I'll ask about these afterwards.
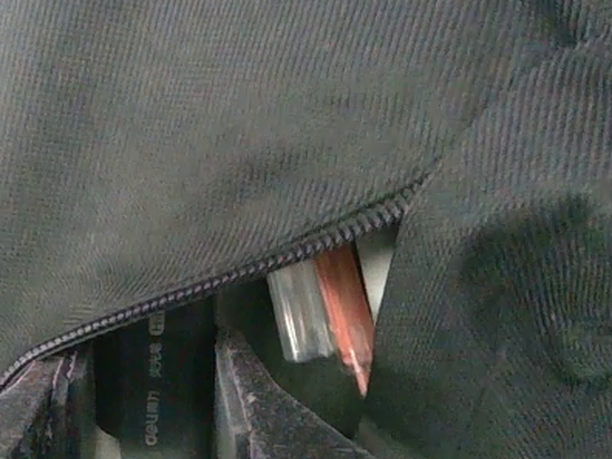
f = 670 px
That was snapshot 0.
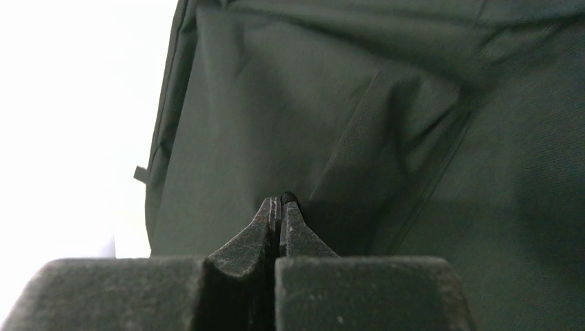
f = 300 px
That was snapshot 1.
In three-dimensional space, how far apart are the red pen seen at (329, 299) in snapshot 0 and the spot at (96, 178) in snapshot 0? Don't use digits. five centimetres
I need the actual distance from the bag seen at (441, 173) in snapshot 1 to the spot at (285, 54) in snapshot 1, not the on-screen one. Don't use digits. eleven centimetres
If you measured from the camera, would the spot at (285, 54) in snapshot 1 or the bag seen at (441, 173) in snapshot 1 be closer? the bag seen at (441, 173) in snapshot 1
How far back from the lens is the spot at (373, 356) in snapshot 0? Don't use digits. twelve centimetres
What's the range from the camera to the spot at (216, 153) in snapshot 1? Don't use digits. twenty-one centimetres
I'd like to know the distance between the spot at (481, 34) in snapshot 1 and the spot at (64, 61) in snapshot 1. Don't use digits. sixty-six centimetres
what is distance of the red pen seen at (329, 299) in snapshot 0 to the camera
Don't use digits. thirteen centimetres
